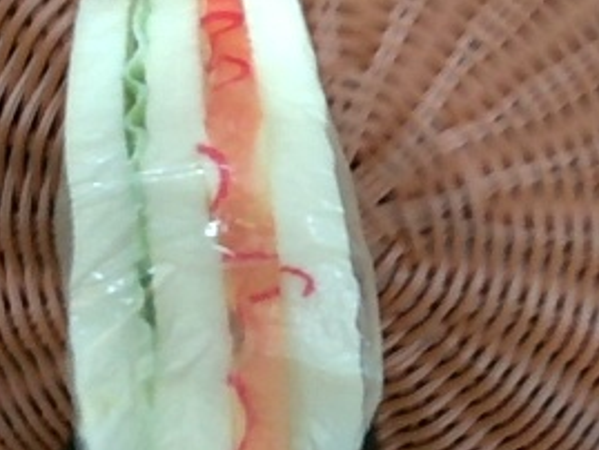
- For the sandwich near column 212, row 344 and point column 395, row 390, which is farther from the camera? Tell me briefly.
- Looks like point column 395, row 390.
- farther from camera: point column 181, row 353 than point column 38, row 339? Write 1 for yes and 0 for no.
- 0
- For this image, is point column 18, row 210 less than 40 centimetres away from the camera? Write 1 for yes and 0 for no.
- 1
- please estimate depth for point column 297, row 312
Tell me briefly.
- Around 14.3 centimetres.
- camera to point column 591, row 295 distance pls
Answer in a sentence.
- It's 22.2 centimetres away.
- Judging from the image, how far is the sandwich near column 212, row 344 from point column 38, row 339? Tell me briefly.
- Approximately 10.0 centimetres.
- Check: point column 279, row 353 nearer than 30 centimetres to camera? Write 1 for yes and 0 for no.
- 1
